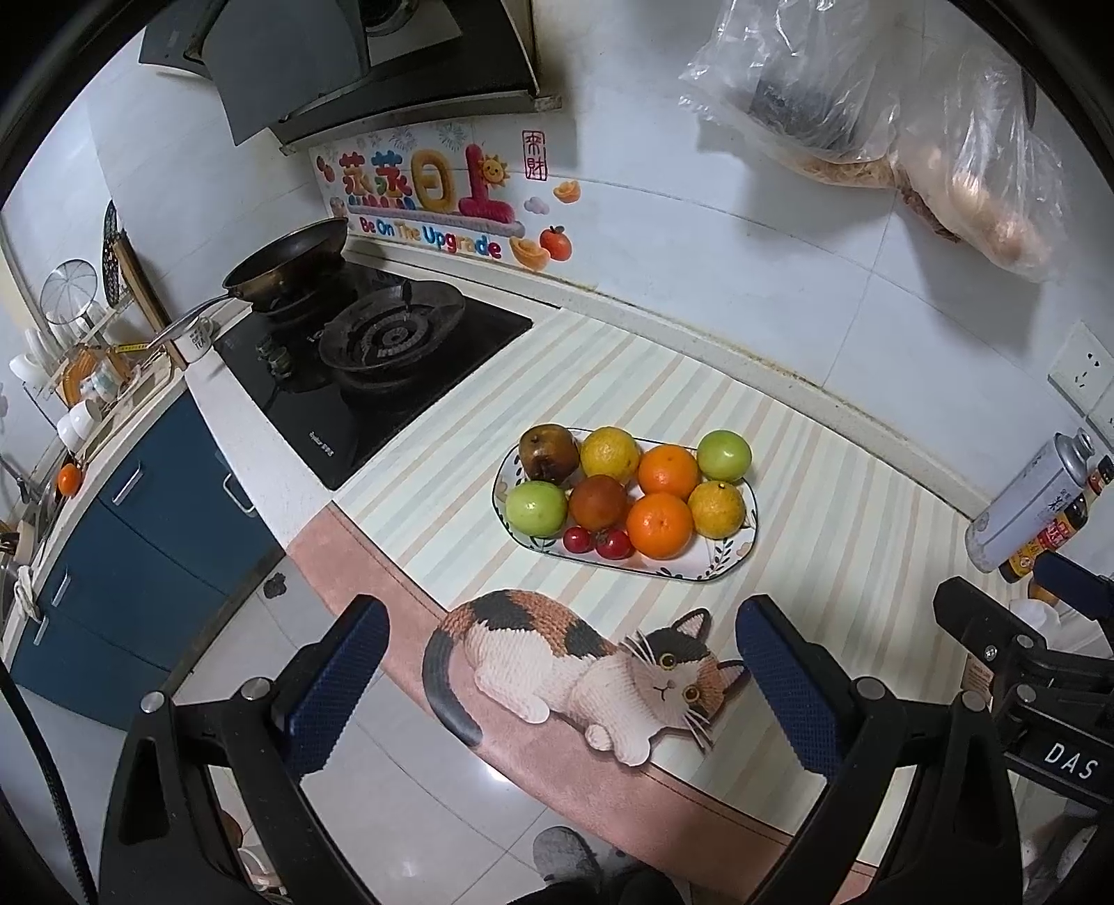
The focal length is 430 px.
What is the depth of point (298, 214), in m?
0.84
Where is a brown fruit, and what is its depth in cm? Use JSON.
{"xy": [597, 504], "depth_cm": 38.7}
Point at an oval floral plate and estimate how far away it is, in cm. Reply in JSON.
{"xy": [705, 560], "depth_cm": 40.1}
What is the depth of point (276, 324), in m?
0.74
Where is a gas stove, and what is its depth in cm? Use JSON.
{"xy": [396, 340], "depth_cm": 62.7}
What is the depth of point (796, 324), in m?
0.45
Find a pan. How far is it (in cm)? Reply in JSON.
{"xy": [284, 265], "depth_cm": 61.8}
